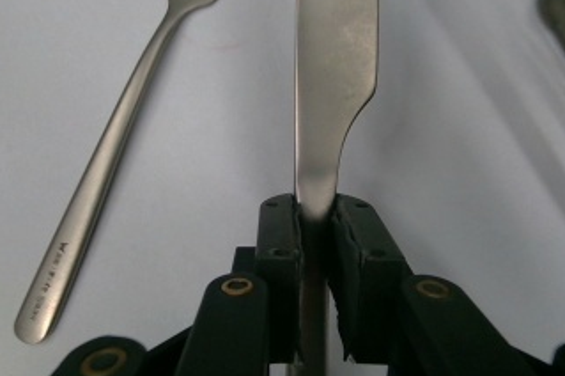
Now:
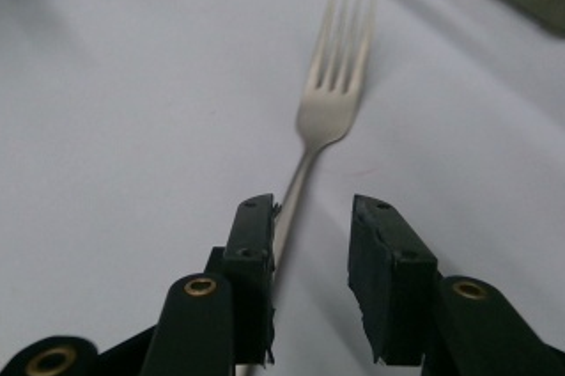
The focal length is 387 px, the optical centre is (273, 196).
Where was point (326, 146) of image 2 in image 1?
[194, 10]
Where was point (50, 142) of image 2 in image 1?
out of view
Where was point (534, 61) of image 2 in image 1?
out of view
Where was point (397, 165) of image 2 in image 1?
[265, 44]
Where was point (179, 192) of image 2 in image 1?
[25, 43]
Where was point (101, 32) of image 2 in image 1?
out of view
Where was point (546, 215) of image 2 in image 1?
[396, 117]
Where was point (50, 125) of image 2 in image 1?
out of view
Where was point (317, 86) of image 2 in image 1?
out of view
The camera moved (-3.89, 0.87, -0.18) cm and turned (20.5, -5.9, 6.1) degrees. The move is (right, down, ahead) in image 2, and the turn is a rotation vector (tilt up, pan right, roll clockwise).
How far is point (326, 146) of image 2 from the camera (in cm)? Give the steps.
Match in image 1: (194, 10)
Lens distortion: small
With the camera's turn undone = (194, 10) rotated by (-20.5, 5.9, -6.1) degrees = (230, 169)
Parallax in x = 230 - 326 = -96 px
Pixels from centre = 230 - 273 = -43 px
Depth = (focal length * move right - pixels from centre * move ahead) / parallax = (387 * (-3.89) - (-43) * (-0.18)) / (-96) = (-1505.43 - 7.74) / (-96) = -1513.17 / (-96) = 15.8 cm
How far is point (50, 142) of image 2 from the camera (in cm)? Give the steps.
Match in image 1: out of view, so can't triangulate
Estimated depth: about 18.0 cm
